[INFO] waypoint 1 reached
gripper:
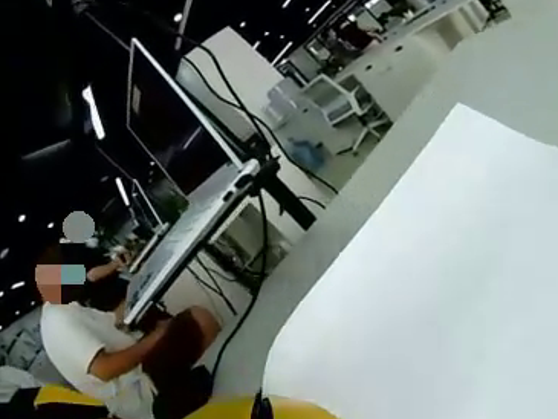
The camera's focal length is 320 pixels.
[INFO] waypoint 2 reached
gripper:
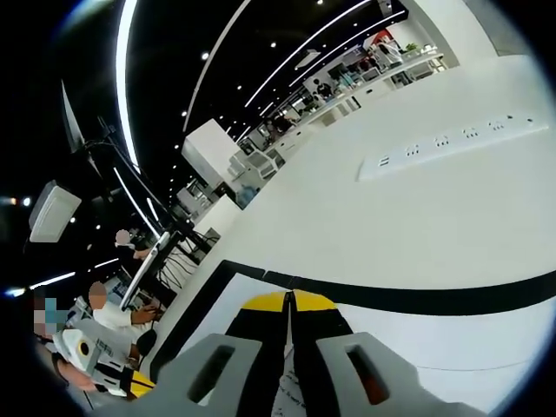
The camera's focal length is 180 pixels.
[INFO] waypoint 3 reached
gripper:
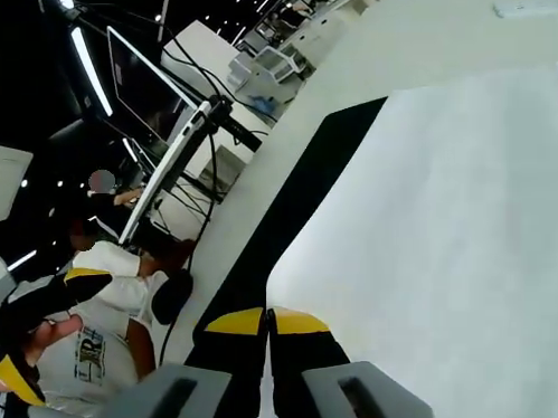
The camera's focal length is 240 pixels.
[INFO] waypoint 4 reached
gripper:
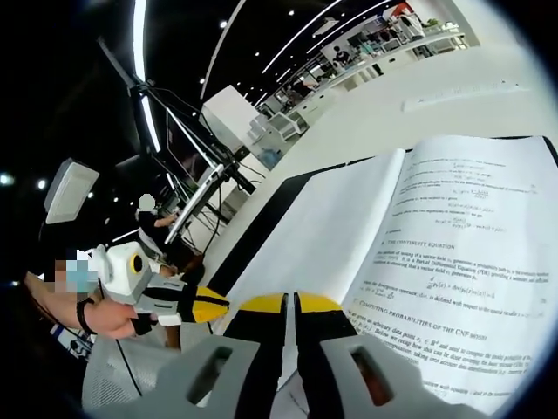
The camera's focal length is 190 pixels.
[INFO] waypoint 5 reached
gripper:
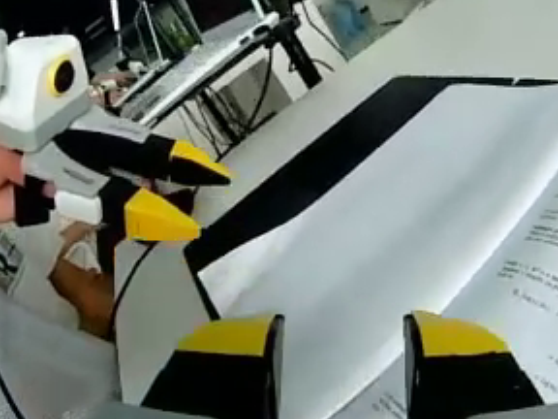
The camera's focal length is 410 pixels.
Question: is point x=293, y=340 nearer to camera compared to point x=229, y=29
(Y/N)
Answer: Y

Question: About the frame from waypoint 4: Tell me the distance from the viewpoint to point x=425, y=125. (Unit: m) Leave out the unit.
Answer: 0.178

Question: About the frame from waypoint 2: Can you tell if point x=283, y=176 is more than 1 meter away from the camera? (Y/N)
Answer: N

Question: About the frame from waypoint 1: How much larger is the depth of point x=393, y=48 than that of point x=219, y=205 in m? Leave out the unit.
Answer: 1.827

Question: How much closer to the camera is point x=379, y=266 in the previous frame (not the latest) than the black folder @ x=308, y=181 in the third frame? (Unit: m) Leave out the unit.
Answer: 0.127

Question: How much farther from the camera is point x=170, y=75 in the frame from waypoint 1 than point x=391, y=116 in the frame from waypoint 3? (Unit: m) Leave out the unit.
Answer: 0.191

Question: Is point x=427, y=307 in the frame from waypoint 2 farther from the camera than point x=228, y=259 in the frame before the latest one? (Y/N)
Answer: N

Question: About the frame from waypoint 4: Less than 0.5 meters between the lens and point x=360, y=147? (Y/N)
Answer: Y

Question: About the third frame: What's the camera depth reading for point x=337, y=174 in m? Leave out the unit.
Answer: 0.207

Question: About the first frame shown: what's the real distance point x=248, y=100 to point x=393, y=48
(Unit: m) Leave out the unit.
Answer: 2.423

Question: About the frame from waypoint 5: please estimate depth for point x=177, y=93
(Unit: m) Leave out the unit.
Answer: 0.510

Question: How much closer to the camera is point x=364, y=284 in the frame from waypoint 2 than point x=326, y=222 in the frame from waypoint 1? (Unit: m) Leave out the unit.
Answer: 0.353

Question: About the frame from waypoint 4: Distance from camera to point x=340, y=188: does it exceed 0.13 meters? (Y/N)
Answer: Y

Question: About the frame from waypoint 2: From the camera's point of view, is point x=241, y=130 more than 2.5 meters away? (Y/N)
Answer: Y

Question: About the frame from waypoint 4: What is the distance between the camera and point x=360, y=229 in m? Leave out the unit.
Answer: 0.149

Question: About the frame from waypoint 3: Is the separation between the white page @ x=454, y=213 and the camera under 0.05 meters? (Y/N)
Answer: N

